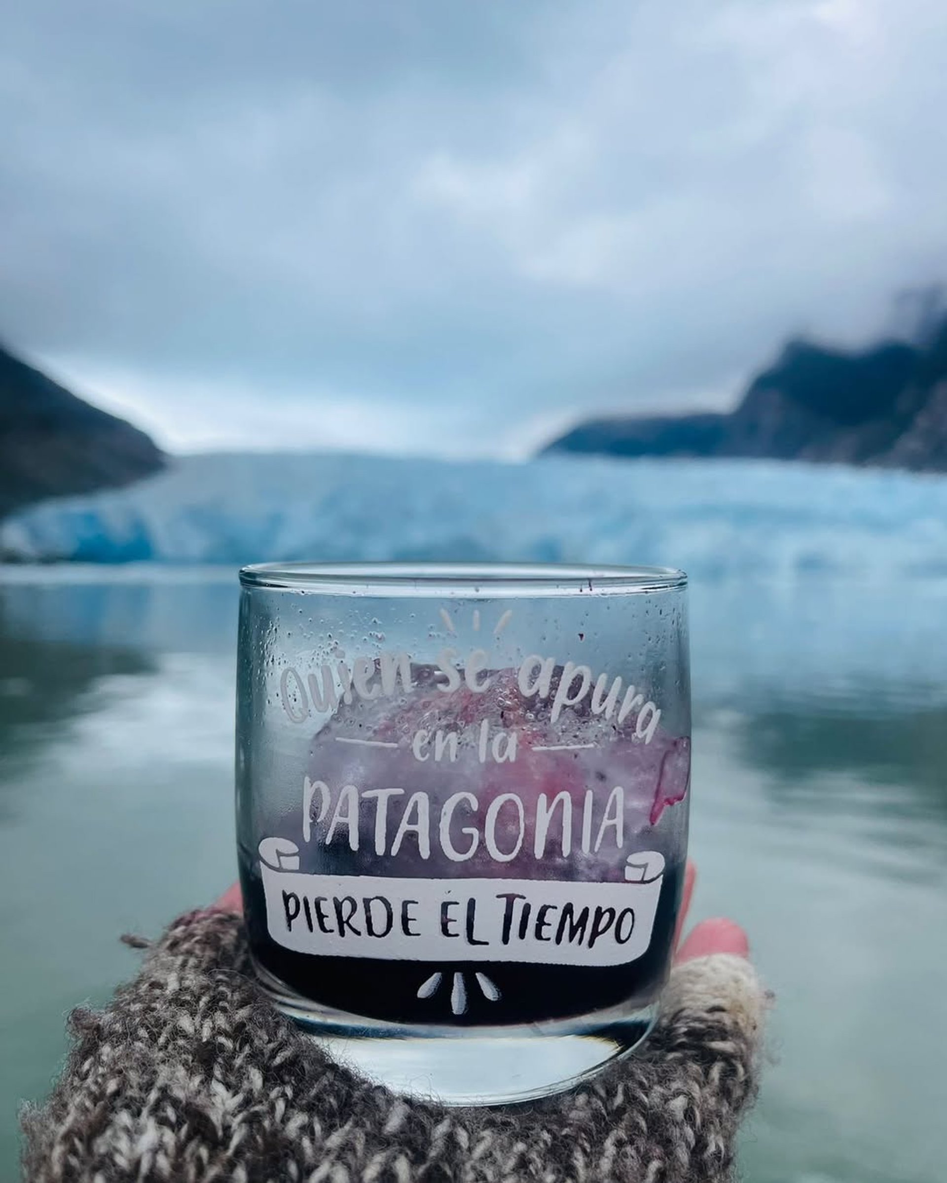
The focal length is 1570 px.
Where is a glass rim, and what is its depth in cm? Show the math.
Pixel: (460, 580)
Edge pixels: (240, 576), (684, 580)
Apparent span = sqrt((684 - 240)**2 + (580 - 576)**2) = 444 px
Physical span ~ 7.7 cm
Distance from the camera = focal length * physical span / apparent span = 1570 * 7.7 / 444 = 27.2 cm
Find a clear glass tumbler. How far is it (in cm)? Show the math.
Pixel: (464, 814)
Edge pixels: (445, 568), (483, 1103)
Apparent span = sqrt((483 - 445)**2 + (1103 - 568)**2) = 536 px
Physical span ~ 9.2 cm
Distance from the camera = focal length * physical span / apparent span = 1570 * 9.2 / 536 = 26.9 cm
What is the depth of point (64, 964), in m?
0.354
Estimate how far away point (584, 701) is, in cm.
26.9
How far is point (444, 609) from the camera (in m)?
0.263
